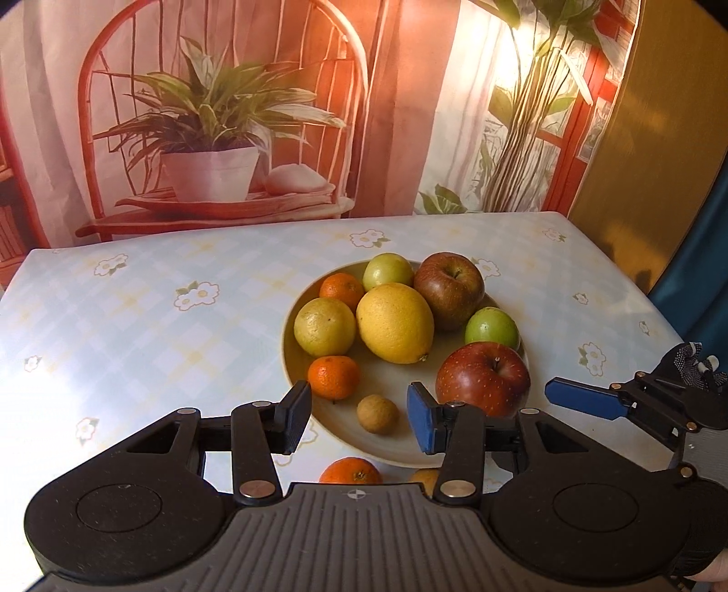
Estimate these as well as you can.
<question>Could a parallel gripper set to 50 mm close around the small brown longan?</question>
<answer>Yes</answer>
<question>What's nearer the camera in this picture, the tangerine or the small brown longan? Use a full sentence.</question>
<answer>In this photo, of the tangerine and the small brown longan, the one closer to the camera is the tangerine.</answer>
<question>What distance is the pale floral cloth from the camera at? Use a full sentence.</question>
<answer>The camera depth at the pale floral cloth is 269 mm.</answer>
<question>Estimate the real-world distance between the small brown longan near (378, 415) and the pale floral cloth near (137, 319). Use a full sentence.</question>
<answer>Measured point to point, the small brown longan and the pale floral cloth are 232 mm apart.</answer>
